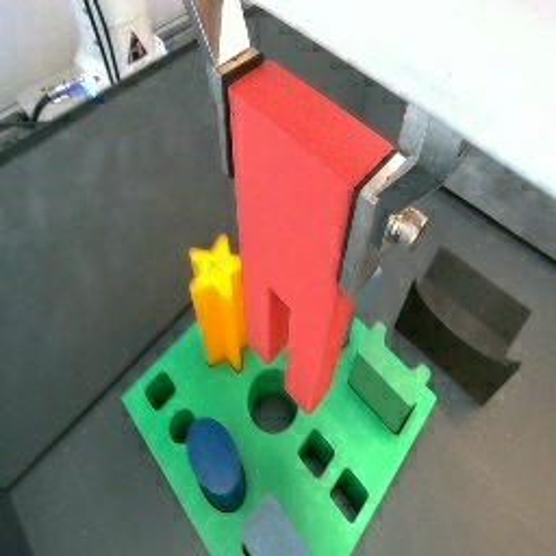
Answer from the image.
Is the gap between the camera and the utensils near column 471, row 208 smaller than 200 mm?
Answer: Utensils not visible.
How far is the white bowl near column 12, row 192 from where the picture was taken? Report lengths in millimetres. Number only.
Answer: Not in view.
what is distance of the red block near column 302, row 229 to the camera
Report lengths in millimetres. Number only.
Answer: 144
